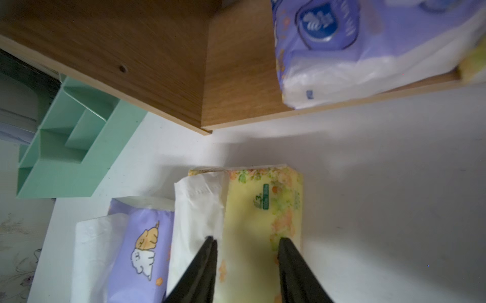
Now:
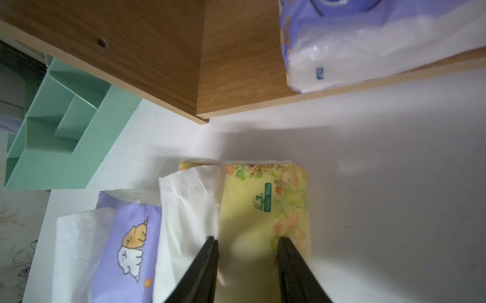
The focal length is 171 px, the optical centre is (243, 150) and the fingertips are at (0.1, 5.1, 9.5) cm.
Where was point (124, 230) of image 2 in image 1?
[137, 233]
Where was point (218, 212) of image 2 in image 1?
[222, 212]
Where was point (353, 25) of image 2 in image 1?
[334, 59]
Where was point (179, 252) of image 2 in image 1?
[188, 250]
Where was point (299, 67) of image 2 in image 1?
[292, 89]
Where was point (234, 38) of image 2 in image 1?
[235, 58]
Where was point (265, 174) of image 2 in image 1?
[263, 177]
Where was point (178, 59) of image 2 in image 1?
[185, 78]
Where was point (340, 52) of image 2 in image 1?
[325, 80]
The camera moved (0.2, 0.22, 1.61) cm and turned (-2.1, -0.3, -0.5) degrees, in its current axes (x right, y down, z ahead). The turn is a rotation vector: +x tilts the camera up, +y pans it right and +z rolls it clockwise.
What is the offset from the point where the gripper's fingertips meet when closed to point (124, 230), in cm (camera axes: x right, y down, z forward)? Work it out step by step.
In image 1: (137, 233)
Lens distortion: small
With the camera's turn undone = (137, 233) rotated by (2.1, 0.3, 0.5) degrees = (139, 224)
Parallax in x = 139 - 124 = 15 px
Pixels from centre = 139 - 243 = -104 px
Depth = (focal length * move right - pixels from centre * move ahead) / parallax = (171 * 0.2 - (-104) * 1.61) / 15 = (34.2 - (-167.44)) / 15 = 201.64 / 15 = 13.4 cm
Right of the camera: about -9.3 cm
Down from the camera: about 5.9 cm
From the fingertips = (right, down, depth) - fingertips = (-9.3, 5.9, 13.4) - (0.1, 5.1, 9.5) = (-9.4, 0.8, 3.9) cm
Is that point where the fingertips would close? no
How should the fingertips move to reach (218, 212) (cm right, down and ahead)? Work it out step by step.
In image 1: (222, 212)
Lens distortion: small
With the camera's turn undone = (222, 212) rotated by (2.1, 0.3, 0.5) degrees = (223, 205)
Parallax in y = 205 - 212 = -7 px, too small to triangulate
Depth by eye: about 9.9 cm
Right of the camera: about -1.4 cm
Down from the camera: about 3.3 cm
From the fingertips = (right, down, depth) - fingertips = (-1.4, 3.3, 9.9) - (0.1, 5.1, 9.5) = (-1.5, -1.8, 0.4) cm
Is that point where the fingertips would close? maybe
